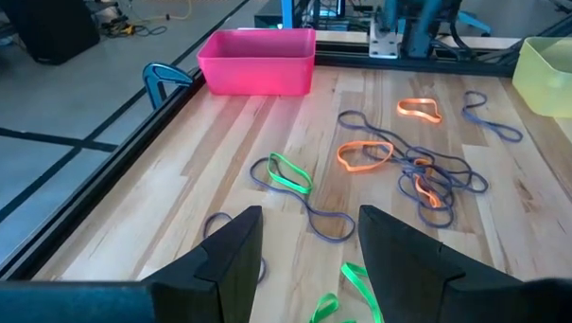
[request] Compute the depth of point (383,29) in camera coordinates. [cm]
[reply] About 63.5 centimeters.
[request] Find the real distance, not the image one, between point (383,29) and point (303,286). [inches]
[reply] About 22.2 inches.
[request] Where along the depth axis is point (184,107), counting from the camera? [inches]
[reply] About 19.2 inches.
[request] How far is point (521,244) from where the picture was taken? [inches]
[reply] About 11.0 inches.
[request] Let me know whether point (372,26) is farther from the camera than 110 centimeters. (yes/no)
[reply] No.
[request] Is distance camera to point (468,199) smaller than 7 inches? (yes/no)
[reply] No.
